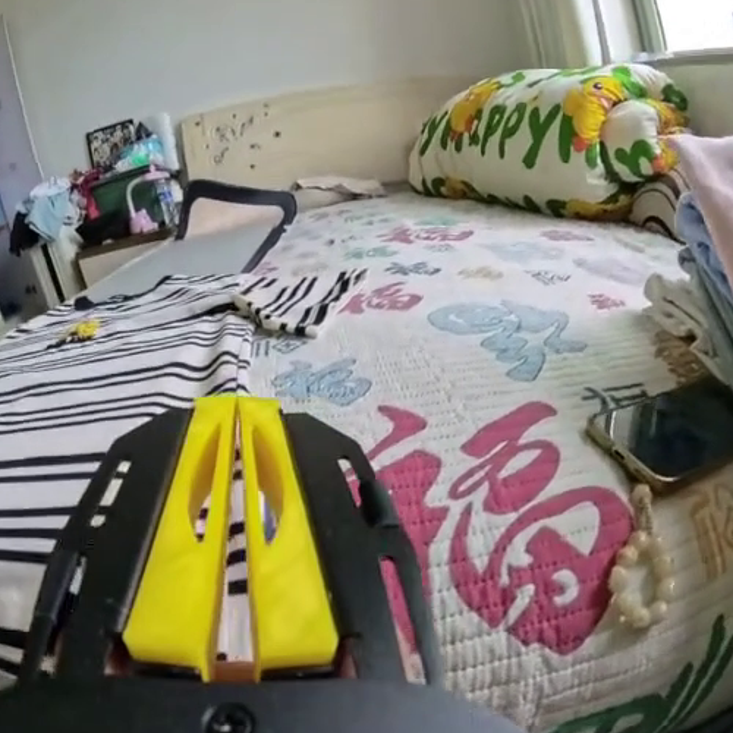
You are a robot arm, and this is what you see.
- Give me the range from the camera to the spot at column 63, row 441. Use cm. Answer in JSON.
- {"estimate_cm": 26.8}
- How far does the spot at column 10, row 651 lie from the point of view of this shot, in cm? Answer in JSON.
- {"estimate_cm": 13.6}
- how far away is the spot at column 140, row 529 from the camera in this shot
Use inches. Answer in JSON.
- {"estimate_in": 2.6}
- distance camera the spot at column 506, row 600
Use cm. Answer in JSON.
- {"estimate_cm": 18.0}
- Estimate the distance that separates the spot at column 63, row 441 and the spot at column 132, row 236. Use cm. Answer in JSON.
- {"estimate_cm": 188.7}
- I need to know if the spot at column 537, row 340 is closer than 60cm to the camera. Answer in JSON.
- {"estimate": true}
